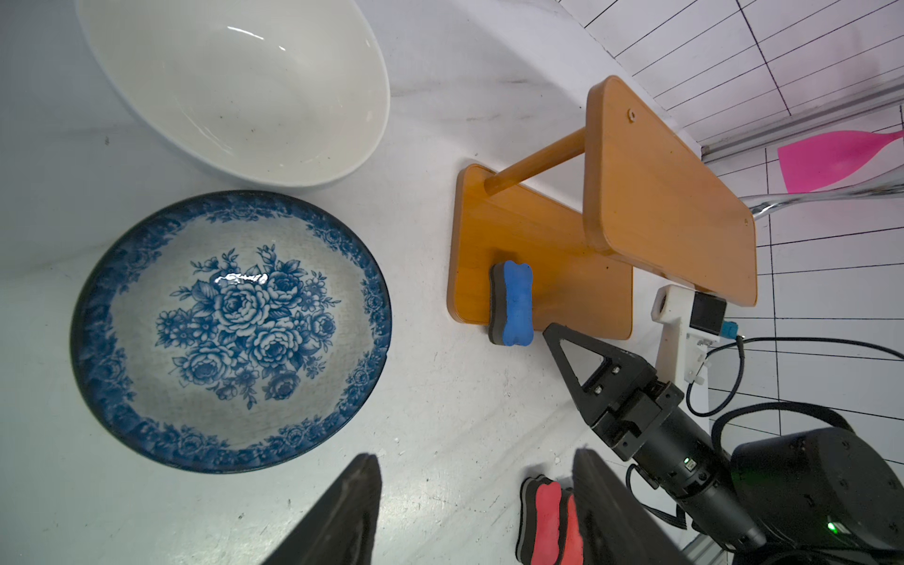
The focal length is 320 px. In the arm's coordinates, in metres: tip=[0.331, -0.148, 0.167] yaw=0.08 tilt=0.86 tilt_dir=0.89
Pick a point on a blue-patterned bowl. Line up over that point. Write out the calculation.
Blue-patterned bowl: at (229, 333)
Going straight down, the gripper lands at: (353, 400)
Gap right in the image ≈ -0.055 m
Gap up in the image ≈ 0.033 m
Image right, in the arm's axes = (cos(yaw), sin(yaw)) = (cos(0.08), sin(0.08)) = (0.997, 0.080)
Image up, in the arm's axes = (-sin(yaw), cos(yaw)) = (-0.080, 0.997)
Move = gap right × image right + gap up × image up = -0.055 × (0.997, 0.080) + 0.033 × (-0.080, 0.997) = (-0.057, 0.029) m
Target = tip + move = (0.331, -0.148) + (-0.057, 0.029) = (0.274, -0.119) m
Length of the move = √((-0.057)² + 0.029²) = 0.064 m
Lined up to begin with (within 0.02 m)? 0.064 ≥ 0.02, so no
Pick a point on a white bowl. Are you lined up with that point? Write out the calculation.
White bowl: at (235, 89)
Going straight down, the gripper lands at: (353, 400)
Gap right in the image ≈ -0.060 m
Gap up in the image ≈ 0.168 m
Image right, in the arm's axes = (cos(yaw), sin(yaw)) = (cos(0.08), sin(0.08)) = (0.997, 0.080)
Image up, in the arm's axes = (-sin(yaw), cos(yaw)) = (-0.080, 0.997)
Move = gap right × image right + gap up × image up = -0.060 × (0.997, 0.080) + 0.168 × (-0.080, 0.997) = (-0.073, 0.163) m
Target = tip + move = (0.331, -0.148) + (-0.073, 0.163) = (0.258, 0.015) m
Length of the move = √((-0.073)² + 0.163²) = 0.179 m
Lined up (within 0.02 m)? 0.179 ≥ 0.02, so no
